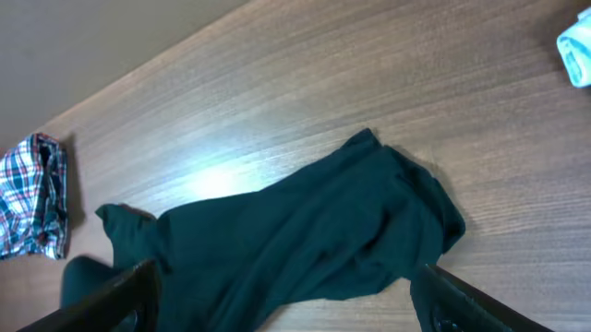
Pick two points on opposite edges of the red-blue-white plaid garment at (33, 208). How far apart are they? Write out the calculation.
Physical size ≈ 23.6 cm
Edges: (33, 135), (33, 253)
Size in pixels = 253 - 135 = 118 px
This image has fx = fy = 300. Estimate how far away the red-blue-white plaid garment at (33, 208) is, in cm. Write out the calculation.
Distance = focal length * physical size / size in pixels = 300 * 23.6 / 118 = 60.0 cm
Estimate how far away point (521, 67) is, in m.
0.290
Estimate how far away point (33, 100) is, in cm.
59.0
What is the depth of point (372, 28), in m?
0.360
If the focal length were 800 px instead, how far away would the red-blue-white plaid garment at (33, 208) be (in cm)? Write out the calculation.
Distance = focal length * physical size / size in pixels = 800 * 23.6 / 118 = 160.0 cm
